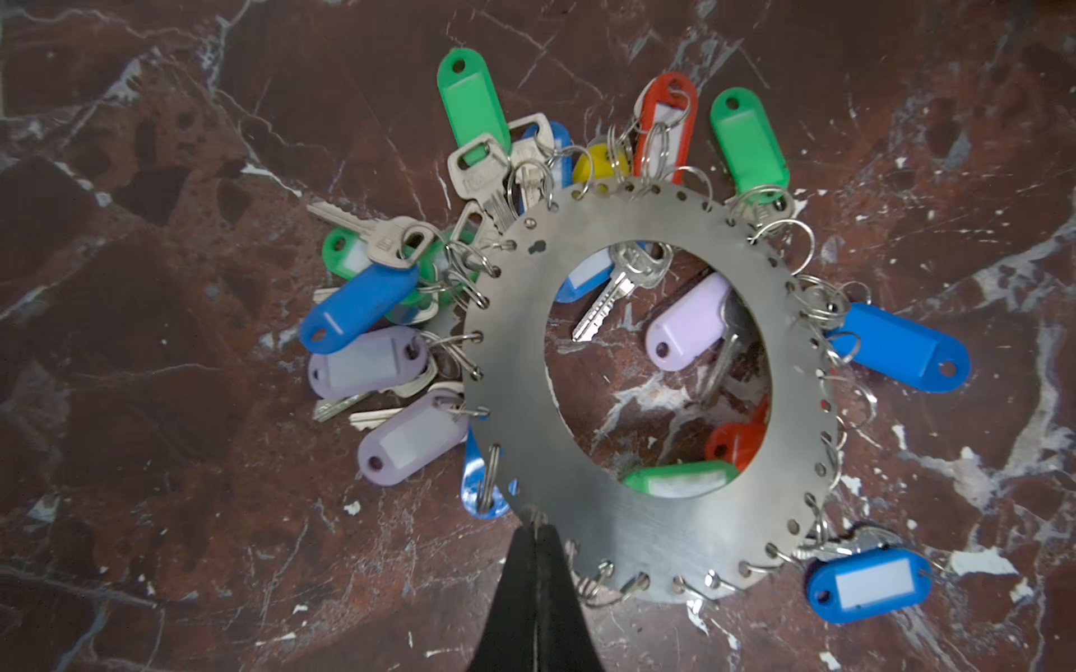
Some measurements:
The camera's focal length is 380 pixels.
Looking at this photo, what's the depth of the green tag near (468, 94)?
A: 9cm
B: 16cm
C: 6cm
B
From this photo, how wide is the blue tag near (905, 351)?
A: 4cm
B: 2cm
B
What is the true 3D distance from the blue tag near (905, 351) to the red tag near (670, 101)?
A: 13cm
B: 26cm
A
